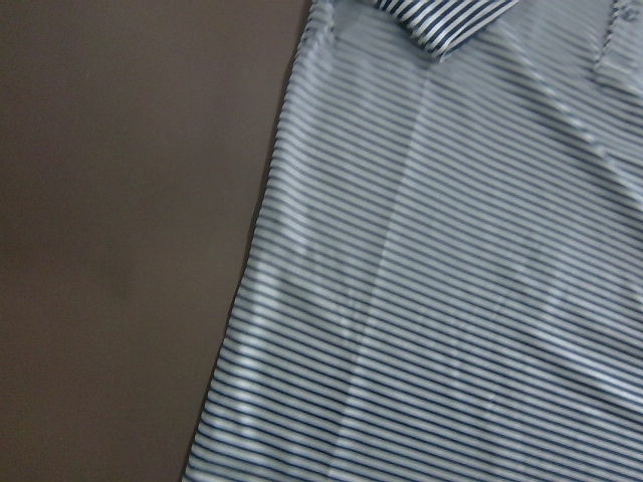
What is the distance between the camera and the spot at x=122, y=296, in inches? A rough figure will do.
Approximately 9in
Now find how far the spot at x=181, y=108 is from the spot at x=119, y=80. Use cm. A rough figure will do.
Approximately 3cm
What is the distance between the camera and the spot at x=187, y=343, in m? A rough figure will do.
Approximately 0.22m
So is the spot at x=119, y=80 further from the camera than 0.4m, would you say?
No
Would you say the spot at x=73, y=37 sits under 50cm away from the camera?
Yes
